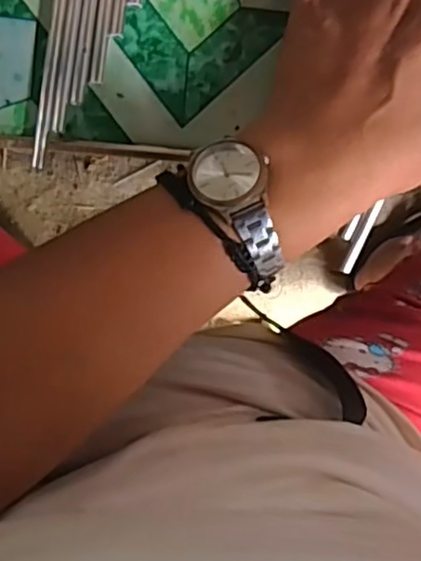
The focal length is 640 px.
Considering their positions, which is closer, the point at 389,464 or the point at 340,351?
the point at 389,464

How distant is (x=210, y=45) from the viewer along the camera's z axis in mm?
289

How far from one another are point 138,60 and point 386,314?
0.964 feet

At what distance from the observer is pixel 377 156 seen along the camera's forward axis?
258 millimetres

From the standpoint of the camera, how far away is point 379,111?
25.7 centimetres

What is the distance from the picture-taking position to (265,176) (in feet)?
0.819

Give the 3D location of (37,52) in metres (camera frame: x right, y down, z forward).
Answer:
(-0.079, -0.103, 0.278)

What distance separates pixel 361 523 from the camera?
0.859 ft

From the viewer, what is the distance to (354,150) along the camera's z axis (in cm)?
25.7

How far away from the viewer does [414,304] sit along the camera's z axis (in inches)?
19.37

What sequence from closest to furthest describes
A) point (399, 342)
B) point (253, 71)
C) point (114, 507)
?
point (114, 507), point (253, 71), point (399, 342)

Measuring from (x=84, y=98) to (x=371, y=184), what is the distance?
0.133 metres

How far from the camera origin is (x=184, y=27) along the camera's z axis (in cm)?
28.6

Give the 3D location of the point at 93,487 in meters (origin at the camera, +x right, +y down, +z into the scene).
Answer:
(-0.047, 0.081, 0.270)

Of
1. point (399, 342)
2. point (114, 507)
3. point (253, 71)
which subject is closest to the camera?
point (114, 507)

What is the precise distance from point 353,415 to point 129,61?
0.224m

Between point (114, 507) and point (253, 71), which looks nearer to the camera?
point (114, 507)

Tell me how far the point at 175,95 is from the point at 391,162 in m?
0.103

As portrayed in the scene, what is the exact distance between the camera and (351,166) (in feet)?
0.846

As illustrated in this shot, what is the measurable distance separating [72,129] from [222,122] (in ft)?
0.229

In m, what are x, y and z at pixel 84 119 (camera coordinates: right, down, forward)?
(-0.058, -0.074, 0.286)

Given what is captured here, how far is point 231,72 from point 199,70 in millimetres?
16
